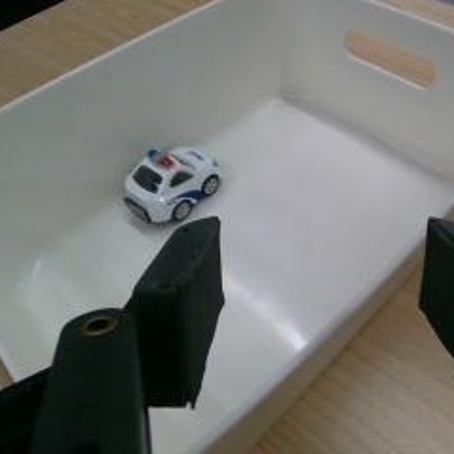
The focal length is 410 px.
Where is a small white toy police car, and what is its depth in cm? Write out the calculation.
Position in the image: (173, 179)
Edge pixels: (138, 216), (202, 151)
Apparent size = sqrt((202 - 138)^2 + (216 - 151)^2) = 91 px
Actual size ≈ 6.2 cm
Depth = focal length * actual size / apparent size = 410 * 6.2 / 91 = 27.9 cm
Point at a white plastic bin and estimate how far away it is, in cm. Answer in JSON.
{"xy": [356, 151], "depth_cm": 30.9}
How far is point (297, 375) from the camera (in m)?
0.14
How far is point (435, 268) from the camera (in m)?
0.09
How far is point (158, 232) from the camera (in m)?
0.28
